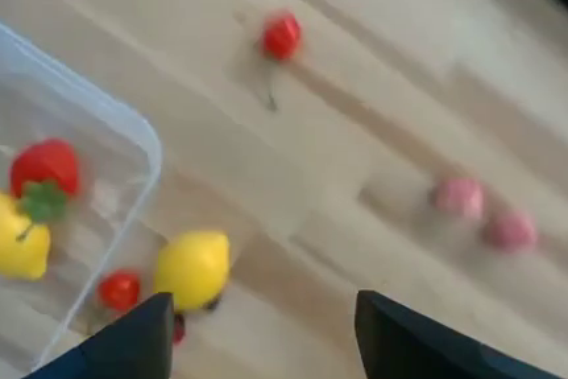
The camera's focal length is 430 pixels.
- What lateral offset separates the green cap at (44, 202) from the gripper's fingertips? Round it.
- The arm's lateral step to align the jaws with the green cap at (44, 202) is 12cm to the left.
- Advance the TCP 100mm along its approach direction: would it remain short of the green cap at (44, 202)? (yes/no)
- yes
